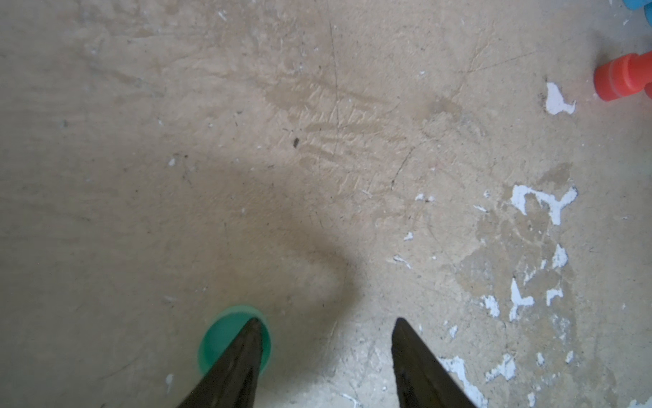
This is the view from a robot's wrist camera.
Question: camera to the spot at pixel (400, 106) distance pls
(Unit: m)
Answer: Looks like 0.12 m.

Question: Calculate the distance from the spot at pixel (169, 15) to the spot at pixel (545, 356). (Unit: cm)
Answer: My estimate is 26 cm.

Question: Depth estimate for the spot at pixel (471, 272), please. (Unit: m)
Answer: Roughly 0.13 m.

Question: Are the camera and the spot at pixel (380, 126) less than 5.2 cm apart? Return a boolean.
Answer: False

